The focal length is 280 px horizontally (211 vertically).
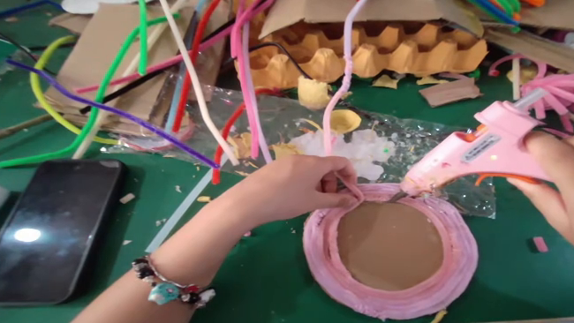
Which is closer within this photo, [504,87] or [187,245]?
[187,245]

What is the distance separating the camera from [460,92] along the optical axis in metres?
0.34

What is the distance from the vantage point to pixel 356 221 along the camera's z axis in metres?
0.24

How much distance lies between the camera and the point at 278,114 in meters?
0.32

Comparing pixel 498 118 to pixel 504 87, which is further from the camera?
pixel 504 87

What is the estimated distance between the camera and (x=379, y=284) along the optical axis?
0.636 ft

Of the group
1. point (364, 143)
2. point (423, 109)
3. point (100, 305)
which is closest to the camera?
point (100, 305)

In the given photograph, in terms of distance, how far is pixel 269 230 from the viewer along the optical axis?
0.786 ft

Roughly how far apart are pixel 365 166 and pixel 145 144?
22.7 cm

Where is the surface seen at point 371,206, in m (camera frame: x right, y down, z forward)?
(0.079, 0.055, 0.246)

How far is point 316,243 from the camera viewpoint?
220 millimetres

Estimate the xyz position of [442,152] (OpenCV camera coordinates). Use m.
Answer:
(0.111, -0.008, 0.195)

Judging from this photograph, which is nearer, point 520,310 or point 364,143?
point 520,310

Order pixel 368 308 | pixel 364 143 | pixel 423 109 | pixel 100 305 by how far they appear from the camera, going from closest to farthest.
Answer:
pixel 100 305 → pixel 368 308 → pixel 364 143 → pixel 423 109

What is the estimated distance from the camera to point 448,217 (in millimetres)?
228

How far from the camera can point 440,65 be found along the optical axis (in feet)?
1.14

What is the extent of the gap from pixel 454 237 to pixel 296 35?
1.222ft

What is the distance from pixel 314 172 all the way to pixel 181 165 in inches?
5.90

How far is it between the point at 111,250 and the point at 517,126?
32.1 centimetres

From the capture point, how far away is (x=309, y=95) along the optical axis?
0.31 m

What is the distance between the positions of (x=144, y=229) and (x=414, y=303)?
0.776ft

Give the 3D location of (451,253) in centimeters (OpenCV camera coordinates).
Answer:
(13.6, 10.1, 20.7)

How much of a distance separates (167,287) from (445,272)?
201 mm
